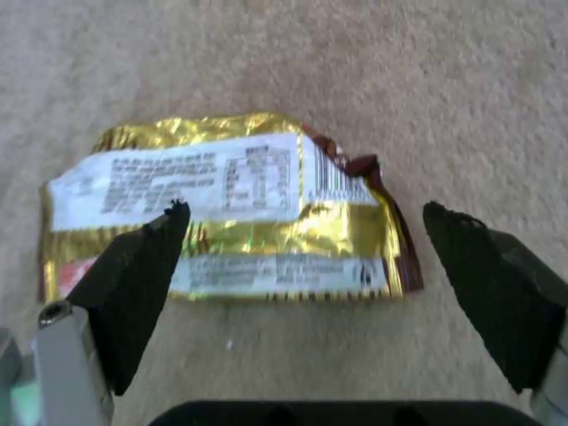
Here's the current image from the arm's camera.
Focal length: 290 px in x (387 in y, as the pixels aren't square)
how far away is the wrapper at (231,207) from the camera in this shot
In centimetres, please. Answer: 14.6 centimeters.
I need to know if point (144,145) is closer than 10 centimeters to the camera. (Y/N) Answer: N.
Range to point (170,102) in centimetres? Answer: 17.6 centimeters.
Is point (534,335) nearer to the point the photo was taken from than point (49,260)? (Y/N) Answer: Y.
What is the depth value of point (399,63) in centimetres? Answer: 16.7 centimeters.
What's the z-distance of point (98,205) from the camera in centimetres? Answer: 15.6 centimeters.
